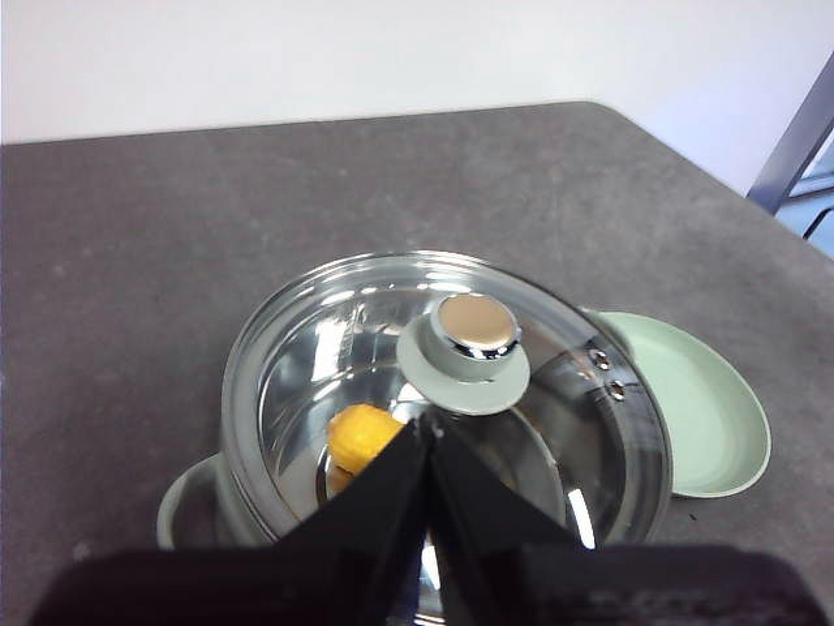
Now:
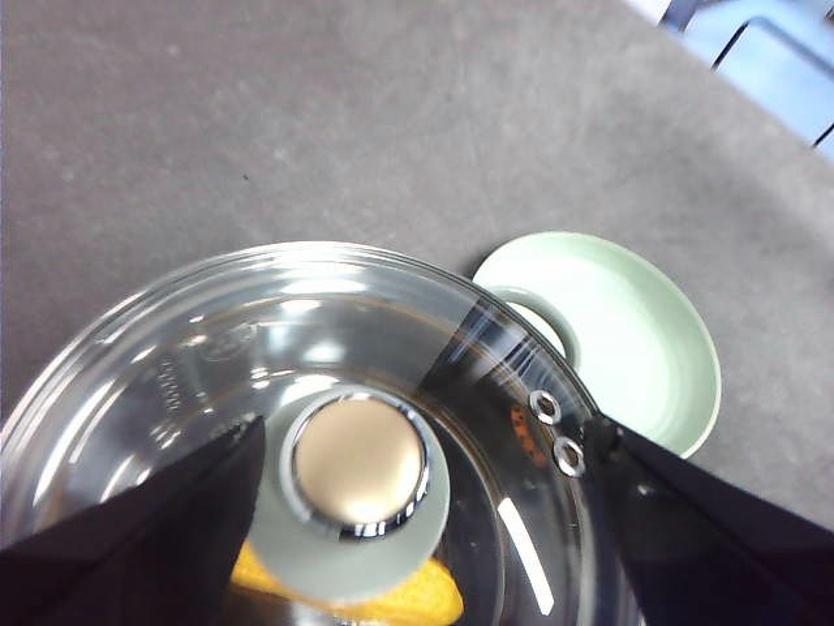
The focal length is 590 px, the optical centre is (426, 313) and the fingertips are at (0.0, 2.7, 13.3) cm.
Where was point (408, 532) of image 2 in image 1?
[503, 378]
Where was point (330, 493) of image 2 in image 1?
[459, 333]
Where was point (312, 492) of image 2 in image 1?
[450, 331]
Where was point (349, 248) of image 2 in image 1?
[471, 260]
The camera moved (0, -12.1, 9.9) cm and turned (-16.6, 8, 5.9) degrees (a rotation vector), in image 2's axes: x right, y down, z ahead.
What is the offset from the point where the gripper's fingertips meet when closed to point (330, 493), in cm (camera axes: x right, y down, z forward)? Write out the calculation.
Same point in image 1: (459, 333)
Lens distortion: small
Without the rotation = (459, 333) rotated by (16.6, -8, -5.9) degrees = (369, 159)
Disparity in y = 159 - 493 = -334 px
Pixels from centre = 159 - 313 = -154 px
Depth = (focal length × move down - pixels from centre × move ahead) / disparity = (590 × (-12.1) - (-154) × 9.9) / (-334) = (-7139 - (-1524.6)) / (-334) = -5614.4 / (-334) = 16.8 cm
Right of the camera = (x - centre x) × depth / focal length = (330 - 426) × 16.8 / 590 = -2.7 cm
Down from the camera = (y - centre y) × depth / focal length = (493 - 313) × 16.8 / 590 = 5.1 cm
Offset = (right, down, depth) - fingertips = (-2.7, 5.1, 16.8) - (0.0, 2.7, 13.3) = (-2.7, 2.4, 3.5) cm
Between the fingers? no
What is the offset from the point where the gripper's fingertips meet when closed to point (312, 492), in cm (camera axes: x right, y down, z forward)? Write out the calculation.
Same point in image 1: (450, 331)
Lens distortion: small
Without the rotation = (450, 331) rotated by (16.6, -8, -5.9) degrees = (359, 158)
Disparity in y = 158 - 492 = -334 px
Pixels from centre = 158 - 313 = -155 px
Depth = (focal length × move down - pixels from centre × move ahead) / disparity = (590 × (-12.1) - (-155) × 9.9) / (-334) = (-7139 - (-1534.5)) / (-334) = -5604.5 / (-334) = 16.8 cm
Right of the camera = (x - centre x) × depth / focal length = (312 - 426) × 16.8 / 590 = -3.2 cm
Down from the camera = (y - centre y) × depth / focal length = (492 - 313) × 16.8 / 590 = 5.1 cm
Offset = (right, down, depth) - fingertips = (-3.2, 5.1, 16.8) - (0.0, 2.7, 13.3) = (-3.2, 2.4, 3.5) cm
Between the fingers? no
